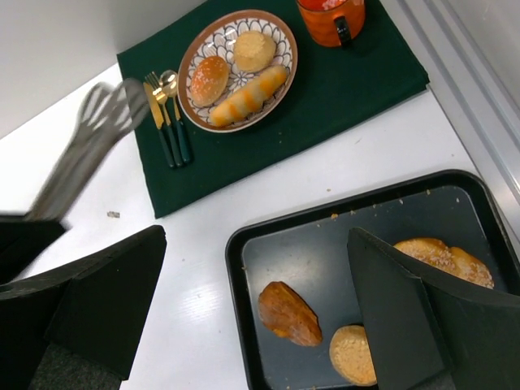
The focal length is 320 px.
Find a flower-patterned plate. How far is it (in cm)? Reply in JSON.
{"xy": [215, 41], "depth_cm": 53.8}
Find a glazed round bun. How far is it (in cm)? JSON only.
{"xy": [210, 76], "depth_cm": 49.2}
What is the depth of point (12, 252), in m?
0.288
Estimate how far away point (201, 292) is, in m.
0.488
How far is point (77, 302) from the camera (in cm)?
8.6
